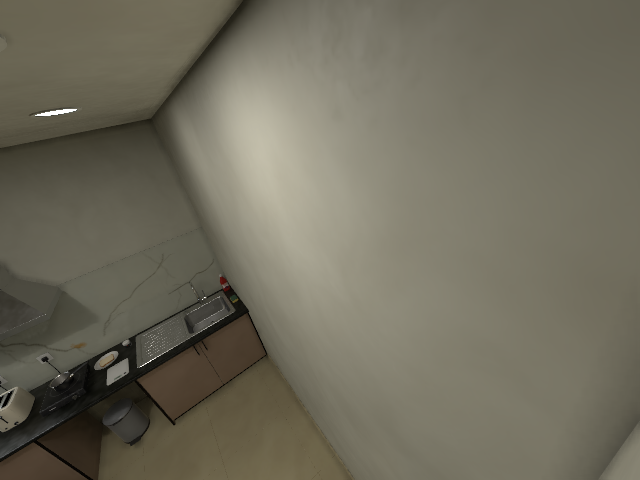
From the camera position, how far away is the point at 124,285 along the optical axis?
2.522 m

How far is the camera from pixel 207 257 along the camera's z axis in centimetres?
292.2

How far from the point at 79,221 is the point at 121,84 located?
1.975 meters

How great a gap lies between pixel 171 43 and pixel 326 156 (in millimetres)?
491

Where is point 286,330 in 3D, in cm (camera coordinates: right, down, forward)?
(-19.8, 53.6, 150.9)

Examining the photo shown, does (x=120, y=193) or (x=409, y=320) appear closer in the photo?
(x=409, y=320)

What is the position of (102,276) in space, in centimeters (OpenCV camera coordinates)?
(-204.8, 34.4, 239.9)

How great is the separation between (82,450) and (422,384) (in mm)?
3353

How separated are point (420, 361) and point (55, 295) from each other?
2898 mm

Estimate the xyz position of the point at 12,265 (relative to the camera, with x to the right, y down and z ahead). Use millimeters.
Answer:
(-2465, 204, 2043)

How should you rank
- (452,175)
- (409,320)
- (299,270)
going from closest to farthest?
(452,175), (409,320), (299,270)

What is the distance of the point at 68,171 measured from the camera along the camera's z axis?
2081 millimetres

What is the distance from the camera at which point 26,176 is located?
6.419 ft

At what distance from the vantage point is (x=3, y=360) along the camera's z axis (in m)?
2.160

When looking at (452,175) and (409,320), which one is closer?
(452,175)

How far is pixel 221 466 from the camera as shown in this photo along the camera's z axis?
7.207ft

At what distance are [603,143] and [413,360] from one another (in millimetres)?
475

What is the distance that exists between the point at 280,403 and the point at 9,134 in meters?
2.809

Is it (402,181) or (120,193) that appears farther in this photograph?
(120,193)

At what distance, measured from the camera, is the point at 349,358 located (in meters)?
0.847

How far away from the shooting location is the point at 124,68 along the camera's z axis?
703 mm

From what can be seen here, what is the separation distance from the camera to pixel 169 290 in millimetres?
2780

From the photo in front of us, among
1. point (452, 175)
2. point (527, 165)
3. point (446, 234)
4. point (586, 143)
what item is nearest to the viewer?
point (586, 143)
